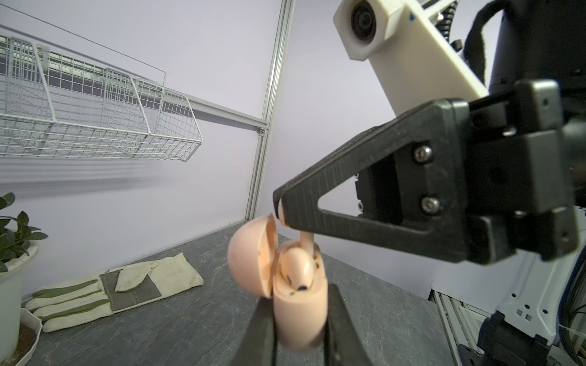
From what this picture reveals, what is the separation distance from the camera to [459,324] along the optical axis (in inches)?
21.50

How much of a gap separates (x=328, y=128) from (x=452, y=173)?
29.23 inches

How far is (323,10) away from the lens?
775 millimetres

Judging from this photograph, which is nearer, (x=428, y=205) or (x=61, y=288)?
(x=428, y=205)

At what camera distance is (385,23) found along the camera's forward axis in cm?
10.2

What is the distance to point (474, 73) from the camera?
0.123 metres

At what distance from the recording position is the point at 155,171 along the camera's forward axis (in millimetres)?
549

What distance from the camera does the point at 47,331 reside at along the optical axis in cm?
32.0

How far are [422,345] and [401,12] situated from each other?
582 mm

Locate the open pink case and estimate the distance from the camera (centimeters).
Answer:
[296,318], 6.9 centimeters

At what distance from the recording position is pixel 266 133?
35.08 inches

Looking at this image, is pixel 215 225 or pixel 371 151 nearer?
pixel 371 151

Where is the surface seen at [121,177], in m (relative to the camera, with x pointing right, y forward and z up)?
(-0.393, 0.486, 0.013)

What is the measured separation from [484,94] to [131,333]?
1.690 ft

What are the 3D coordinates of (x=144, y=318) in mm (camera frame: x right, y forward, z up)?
(-264, 381, -226)

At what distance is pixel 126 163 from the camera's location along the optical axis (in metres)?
0.489

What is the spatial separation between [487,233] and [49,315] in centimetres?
55.4

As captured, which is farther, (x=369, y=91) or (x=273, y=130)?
(x=273, y=130)
